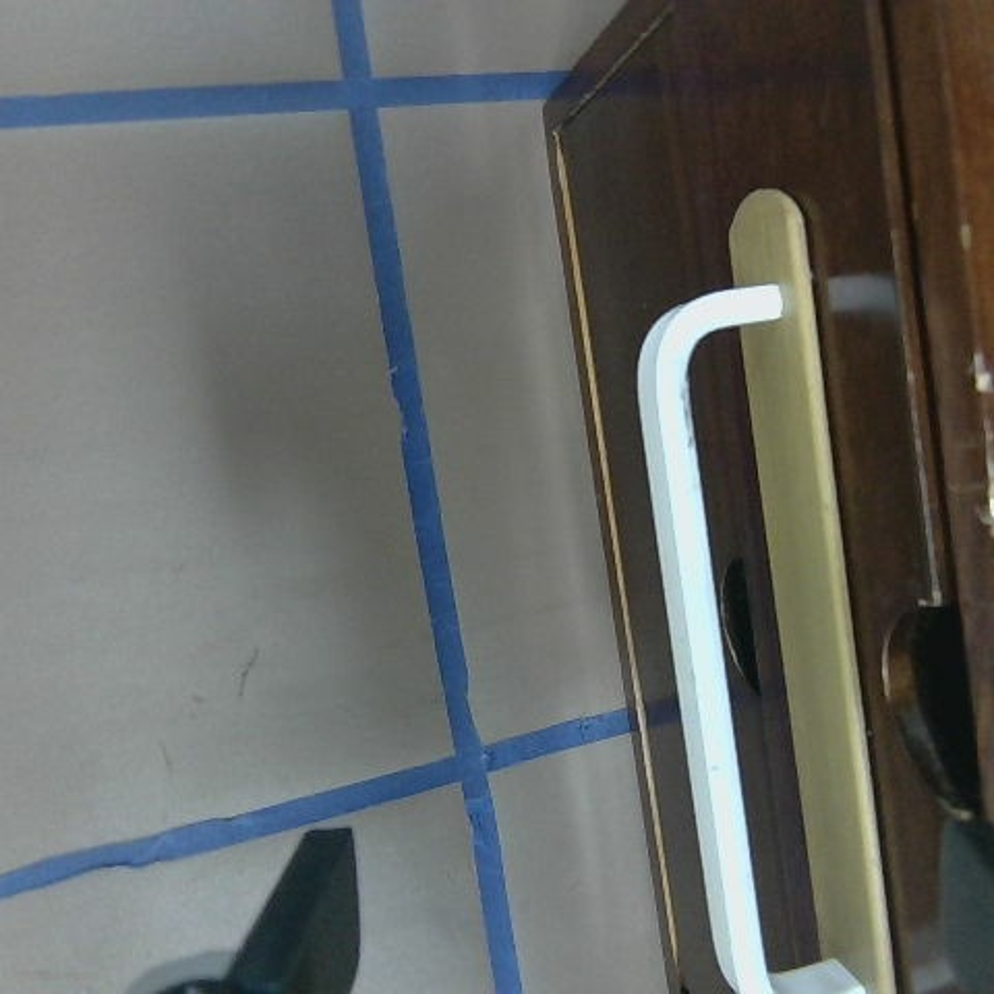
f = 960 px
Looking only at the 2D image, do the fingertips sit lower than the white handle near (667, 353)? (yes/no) yes
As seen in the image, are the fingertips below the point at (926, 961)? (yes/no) no
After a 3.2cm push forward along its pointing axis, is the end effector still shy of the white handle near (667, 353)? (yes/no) yes
